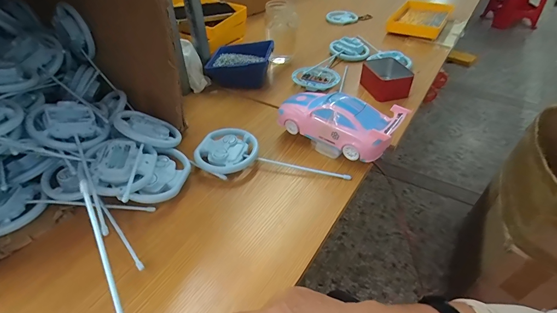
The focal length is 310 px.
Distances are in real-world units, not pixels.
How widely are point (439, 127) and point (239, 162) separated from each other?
141.2 centimetres

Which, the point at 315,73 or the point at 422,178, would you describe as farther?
the point at 422,178

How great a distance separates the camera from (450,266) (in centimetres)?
111.8

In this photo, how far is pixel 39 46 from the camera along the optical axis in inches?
20.66

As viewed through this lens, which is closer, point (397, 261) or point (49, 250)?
point (49, 250)

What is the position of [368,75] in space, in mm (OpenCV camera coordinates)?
(179, -160, 617)

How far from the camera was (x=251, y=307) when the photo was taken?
360 mm

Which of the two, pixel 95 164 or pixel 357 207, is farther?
pixel 357 207

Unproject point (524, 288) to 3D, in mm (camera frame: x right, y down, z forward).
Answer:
(647, 348, 818)

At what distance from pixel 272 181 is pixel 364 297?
0.81 meters

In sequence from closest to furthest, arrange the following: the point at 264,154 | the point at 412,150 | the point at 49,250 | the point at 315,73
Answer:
the point at 49,250 → the point at 264,154 → the point at 315,73 → the point at 412,150

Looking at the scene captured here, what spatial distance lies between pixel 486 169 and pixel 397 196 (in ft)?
1.46

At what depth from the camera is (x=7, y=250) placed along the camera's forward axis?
0.39m

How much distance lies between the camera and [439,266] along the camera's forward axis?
3.712 ft

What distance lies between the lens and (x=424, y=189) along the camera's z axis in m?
1.38

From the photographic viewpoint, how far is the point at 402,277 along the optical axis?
112.4cm

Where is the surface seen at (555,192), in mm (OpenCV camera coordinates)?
(625, 82, 700)

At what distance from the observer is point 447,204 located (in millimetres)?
1317

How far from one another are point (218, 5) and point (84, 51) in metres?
0.33

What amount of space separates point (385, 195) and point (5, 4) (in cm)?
133.8

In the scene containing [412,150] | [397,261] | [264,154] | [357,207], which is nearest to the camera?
[264,154]

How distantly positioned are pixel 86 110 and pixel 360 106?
41.8 centimetres

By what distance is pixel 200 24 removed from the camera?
0.63 meters
